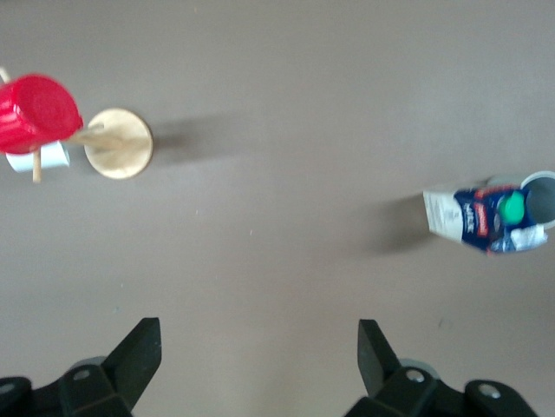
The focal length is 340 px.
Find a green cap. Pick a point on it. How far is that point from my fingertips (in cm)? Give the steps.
Where the fingertips would meet: pixel (259, 339), depth ~ 16.4 cm
Green cap: pixel (512, 206), depth ~ 41.4 cm
Ahead = object depth - fingertip depth = 41.4 - 16.4 = 25.0 cm
Right of the fingertips ~ 29.8 cm
Down from the fingertips ~ -7.0 cm
Straight-line distance = sqrt(ahead**2 + right**2 + down**2) = sqrt(25.0**2 + 29.8**2 + (-7.0)**2) = 39.5 cm
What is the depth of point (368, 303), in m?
0.63
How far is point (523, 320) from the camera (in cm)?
62.5
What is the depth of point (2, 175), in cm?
62.8
